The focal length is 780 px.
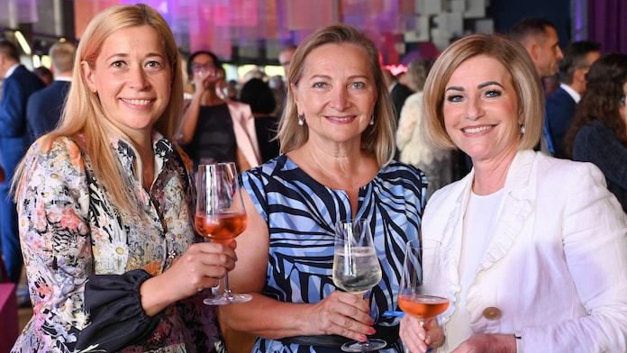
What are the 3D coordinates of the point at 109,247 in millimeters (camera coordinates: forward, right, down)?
(1702, -444, 154)

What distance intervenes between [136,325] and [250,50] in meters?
15.5

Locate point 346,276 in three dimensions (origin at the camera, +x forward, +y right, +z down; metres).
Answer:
(1.66, 0.07, 0.21)

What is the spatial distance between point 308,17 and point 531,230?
427 inches

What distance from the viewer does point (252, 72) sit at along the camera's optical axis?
10.0 metres

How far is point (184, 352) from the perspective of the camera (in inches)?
72.0

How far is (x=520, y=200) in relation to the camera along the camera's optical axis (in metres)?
1.78

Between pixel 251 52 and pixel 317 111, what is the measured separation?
15031 millimetres

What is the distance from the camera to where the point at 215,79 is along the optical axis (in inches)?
209

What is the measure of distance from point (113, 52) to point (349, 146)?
2.30 feet

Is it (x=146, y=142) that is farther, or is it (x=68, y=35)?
(x=68, y=35)

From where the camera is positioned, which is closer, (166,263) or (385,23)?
(166,263)

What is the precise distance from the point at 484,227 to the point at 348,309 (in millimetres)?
413

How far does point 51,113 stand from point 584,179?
4150mm

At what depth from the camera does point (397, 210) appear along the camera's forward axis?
2.11 meters

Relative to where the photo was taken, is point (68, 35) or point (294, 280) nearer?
point (294, 280)

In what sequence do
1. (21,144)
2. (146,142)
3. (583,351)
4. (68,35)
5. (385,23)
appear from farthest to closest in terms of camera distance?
(385,23) > (68,35) > (21,144) > (146,142) > (583,351)

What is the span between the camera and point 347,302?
1730 millimetres

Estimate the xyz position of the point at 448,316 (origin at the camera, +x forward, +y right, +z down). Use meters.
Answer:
(1.54, 0.27, 0.28)

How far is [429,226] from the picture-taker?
2013 millimetres

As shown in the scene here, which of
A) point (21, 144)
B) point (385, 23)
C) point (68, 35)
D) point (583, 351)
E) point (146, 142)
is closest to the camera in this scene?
point (583, 351)

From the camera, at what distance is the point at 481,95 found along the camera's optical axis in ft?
6.14

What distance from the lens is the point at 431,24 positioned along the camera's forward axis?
14.2 metres
